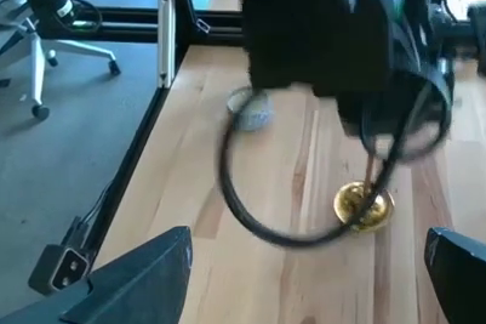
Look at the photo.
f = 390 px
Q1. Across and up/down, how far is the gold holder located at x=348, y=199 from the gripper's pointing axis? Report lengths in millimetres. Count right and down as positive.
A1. 71, 136

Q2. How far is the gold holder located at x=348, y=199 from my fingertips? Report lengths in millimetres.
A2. 364

